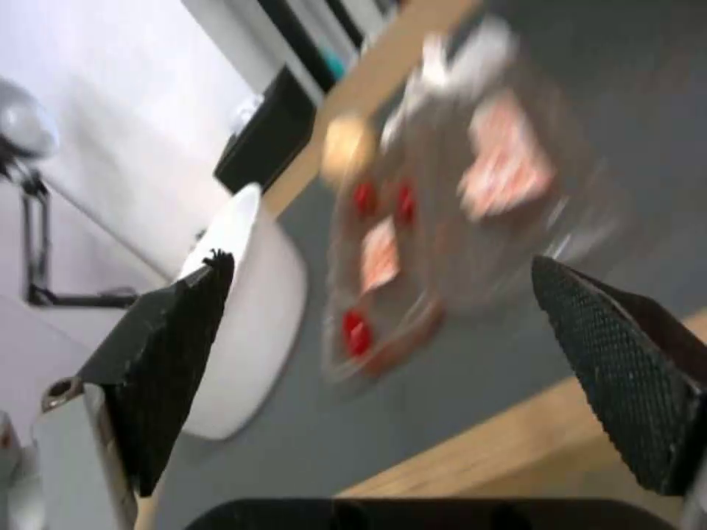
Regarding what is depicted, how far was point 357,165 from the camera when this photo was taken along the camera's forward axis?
0.444 m

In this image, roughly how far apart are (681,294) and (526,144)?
14.1 centimetres

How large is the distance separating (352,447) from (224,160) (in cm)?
59.3

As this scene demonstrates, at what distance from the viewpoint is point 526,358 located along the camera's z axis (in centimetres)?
20.4

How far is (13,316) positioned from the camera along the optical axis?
3.578 ft

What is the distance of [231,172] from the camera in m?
0.725

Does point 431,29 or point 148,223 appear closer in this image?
point 431,29

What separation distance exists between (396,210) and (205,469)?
0.959 ft

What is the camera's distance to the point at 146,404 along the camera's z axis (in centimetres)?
7.7

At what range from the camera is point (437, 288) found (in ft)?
0.908

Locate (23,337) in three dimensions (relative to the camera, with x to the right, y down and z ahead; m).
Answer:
(-1.025, 0.170, 1.096)

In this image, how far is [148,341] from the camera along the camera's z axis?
80 mm

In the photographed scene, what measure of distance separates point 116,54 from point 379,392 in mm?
810

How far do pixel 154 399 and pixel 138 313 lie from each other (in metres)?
0.018

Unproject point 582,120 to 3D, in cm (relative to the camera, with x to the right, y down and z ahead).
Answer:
(16.7, -7.9, 26.1)

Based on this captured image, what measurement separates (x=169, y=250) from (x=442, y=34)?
829mm

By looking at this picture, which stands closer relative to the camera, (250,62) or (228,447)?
(228,447)

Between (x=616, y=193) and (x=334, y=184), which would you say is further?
(x=334, y=184)

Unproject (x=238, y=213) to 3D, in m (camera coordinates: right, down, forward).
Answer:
(-0.153, -0.050, 0.471)

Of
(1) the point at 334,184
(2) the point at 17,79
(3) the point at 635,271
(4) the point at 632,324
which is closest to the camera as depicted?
(4) the point at 632,324

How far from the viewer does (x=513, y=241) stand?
0.250m

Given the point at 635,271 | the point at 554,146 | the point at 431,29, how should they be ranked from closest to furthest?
the point at 635,271 → the point at 554,146 → the point at 431,29

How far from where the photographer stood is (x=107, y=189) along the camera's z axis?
90.1 centimetres
